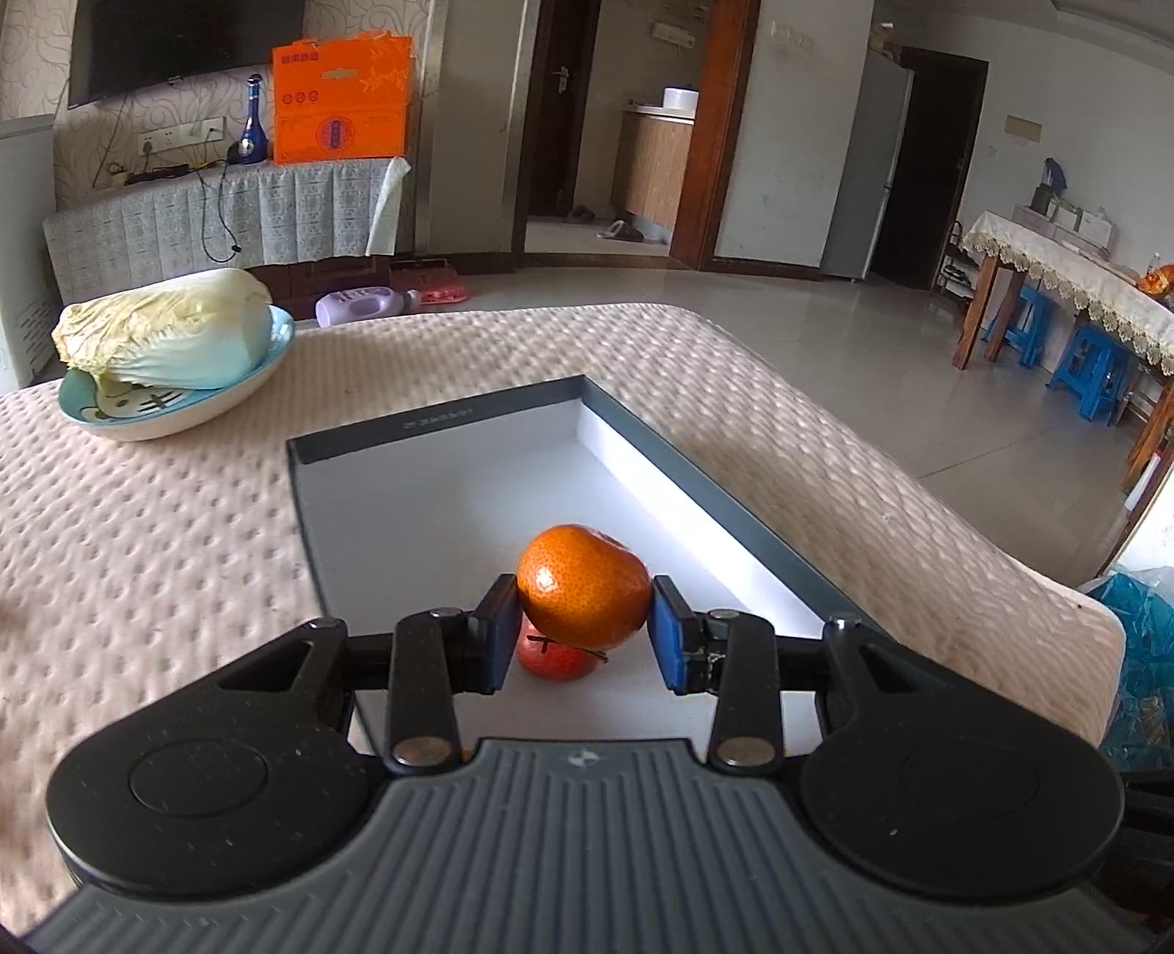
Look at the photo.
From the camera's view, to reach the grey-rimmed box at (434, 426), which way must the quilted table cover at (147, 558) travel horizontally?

right

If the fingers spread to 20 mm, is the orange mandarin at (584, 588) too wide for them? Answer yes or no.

yes

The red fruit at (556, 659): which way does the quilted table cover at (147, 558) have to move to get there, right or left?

right

